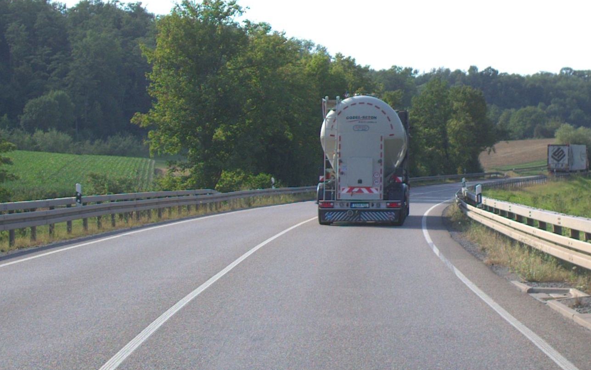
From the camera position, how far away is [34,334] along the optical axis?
1480cm

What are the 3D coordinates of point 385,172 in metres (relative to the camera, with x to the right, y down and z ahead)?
(2.58, -0.36, 44.74)

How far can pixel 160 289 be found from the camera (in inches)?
808

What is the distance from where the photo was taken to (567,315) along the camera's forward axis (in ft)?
57.2

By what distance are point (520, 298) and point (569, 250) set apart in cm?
200

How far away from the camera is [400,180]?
1825 inches

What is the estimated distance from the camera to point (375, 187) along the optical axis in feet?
148

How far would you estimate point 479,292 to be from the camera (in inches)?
808

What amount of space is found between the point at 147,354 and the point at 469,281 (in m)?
10.3

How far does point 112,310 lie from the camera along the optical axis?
17.3 meters

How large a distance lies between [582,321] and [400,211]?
28.3 m

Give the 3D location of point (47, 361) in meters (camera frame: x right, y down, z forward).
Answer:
(-2.01, 1.43, 12.82)

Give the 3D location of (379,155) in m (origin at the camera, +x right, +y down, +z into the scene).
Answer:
(2.40, -0.84, 45.17)

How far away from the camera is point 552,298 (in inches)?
785

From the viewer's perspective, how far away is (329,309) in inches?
703

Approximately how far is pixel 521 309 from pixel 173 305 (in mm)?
4016

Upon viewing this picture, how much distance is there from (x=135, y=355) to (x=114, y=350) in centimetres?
42

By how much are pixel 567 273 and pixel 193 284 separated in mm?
5374
